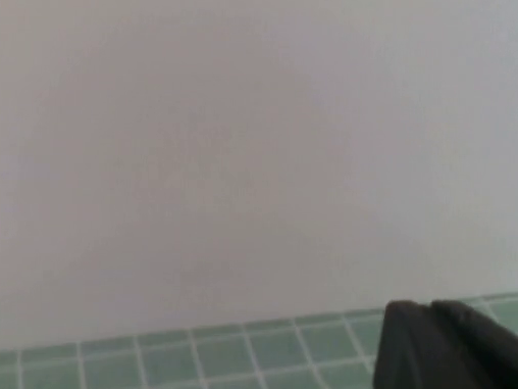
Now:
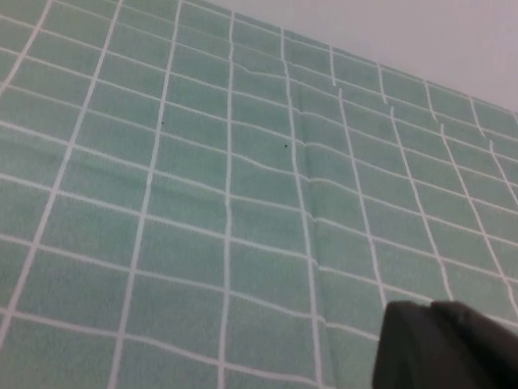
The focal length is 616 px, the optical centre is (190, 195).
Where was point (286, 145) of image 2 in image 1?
out of view
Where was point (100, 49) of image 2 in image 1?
out of view
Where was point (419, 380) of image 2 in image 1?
on the gripper
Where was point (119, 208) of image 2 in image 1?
out of view
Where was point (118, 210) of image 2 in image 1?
out of view
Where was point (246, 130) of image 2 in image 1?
out of view
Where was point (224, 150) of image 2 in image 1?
out of view
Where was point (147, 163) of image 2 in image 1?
out of view
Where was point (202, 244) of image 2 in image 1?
out of view
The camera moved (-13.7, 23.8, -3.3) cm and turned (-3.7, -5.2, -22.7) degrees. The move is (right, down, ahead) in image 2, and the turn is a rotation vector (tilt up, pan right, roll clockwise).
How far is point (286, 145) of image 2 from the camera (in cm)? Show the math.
Same point in image 1: out of view, so can't triangulate
Depth ≈ 50.0 cm
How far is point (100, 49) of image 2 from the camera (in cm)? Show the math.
Same point in image 1: out of view, so can't triangulate
Depth ≈ 51.8 cm
